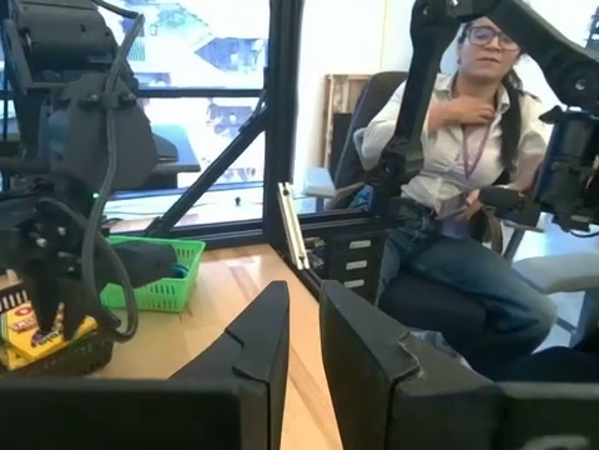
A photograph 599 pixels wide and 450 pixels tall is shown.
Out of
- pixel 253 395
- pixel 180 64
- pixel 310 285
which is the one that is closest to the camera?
pixel 253 395

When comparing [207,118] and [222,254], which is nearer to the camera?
[222,254]

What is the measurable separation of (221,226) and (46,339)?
0.388 metres

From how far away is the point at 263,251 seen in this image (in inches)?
27.57

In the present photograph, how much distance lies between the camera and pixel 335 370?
8.9 centimetres

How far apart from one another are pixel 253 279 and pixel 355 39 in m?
2.923

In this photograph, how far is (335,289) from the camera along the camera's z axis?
10.0 centimetres

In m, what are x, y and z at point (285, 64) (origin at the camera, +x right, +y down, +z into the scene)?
(-0.023, -0.248, 0.628)

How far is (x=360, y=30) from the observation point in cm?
307.0

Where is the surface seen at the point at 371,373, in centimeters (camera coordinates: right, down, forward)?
(1.2, 2.5, 6.8)

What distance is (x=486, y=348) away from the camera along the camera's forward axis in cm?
111.1

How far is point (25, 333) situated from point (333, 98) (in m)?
3.081

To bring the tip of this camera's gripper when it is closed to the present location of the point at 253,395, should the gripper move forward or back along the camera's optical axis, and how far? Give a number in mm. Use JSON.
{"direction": "back", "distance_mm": 70}

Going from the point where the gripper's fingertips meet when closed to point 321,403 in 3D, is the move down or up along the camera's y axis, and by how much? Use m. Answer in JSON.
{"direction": "down", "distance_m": 0.154}

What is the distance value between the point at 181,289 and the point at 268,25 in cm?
41.7

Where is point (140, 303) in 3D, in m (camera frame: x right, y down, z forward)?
(-0.205, 0.100, 0.502)

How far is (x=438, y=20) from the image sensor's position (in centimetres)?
60.1

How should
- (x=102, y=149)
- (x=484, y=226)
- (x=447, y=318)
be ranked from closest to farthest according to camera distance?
1. (x=102, y=149)
2. (x=447, y=318)
3. (x=484, y=226)

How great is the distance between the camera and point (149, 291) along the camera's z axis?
0.495m

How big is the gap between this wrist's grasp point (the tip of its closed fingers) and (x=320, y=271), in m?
0.682

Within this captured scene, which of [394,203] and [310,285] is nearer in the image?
[310,285]

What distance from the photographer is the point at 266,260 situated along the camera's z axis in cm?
67.1

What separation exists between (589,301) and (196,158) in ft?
2.961

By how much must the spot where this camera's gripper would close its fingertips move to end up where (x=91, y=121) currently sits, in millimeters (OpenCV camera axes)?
(-137, -88, 145)

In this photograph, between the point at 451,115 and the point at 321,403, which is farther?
the point at 451,115

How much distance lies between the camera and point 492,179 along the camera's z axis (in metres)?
1.149

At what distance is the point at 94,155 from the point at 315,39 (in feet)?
10.149
